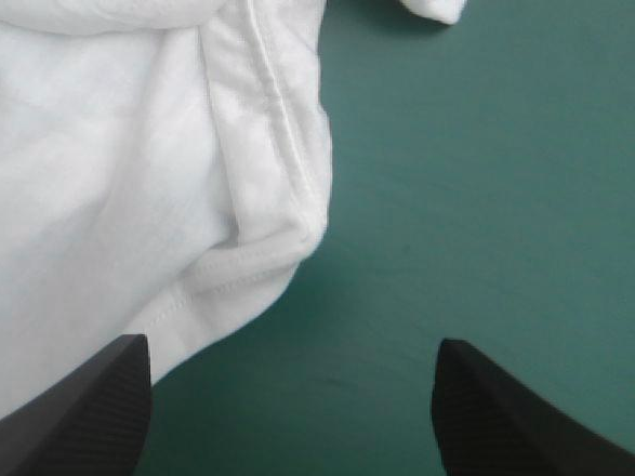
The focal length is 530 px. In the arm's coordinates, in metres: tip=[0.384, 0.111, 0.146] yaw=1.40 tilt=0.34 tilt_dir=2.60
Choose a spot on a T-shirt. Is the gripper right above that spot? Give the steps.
T-shirt: pixel (82, 162)
Spot straight below the gripper: (266, 316)
Error right in the picture: about -0.060 m
Error up in the picture: about 0.052 m
Picture right, in the arm's axes = (cos(yaw), sin(yaw)) = (cos(1.40), sin(1.40)) = (0.170, 0.985)
Picture up, in the arm's axes = (-sin(yaw), cos(yaw)) = (-0.985, 0.170)
Move = error right * picture right + error up * picture up = -0.060 * (0.170, 0.985) + 0.052 * (-0.985, 0.170) = (-0.061, -0.050) m
Target = tip + move = (0.384, 0.111) + (-0.061, -0.050) = (0.323, 0.061) m
Distance to move = sqrt((-0.061)^2 + (-0.050)^2) = 0.079 m
Lined up (within 0.02 m)? 0.079 >= 0.02, so no
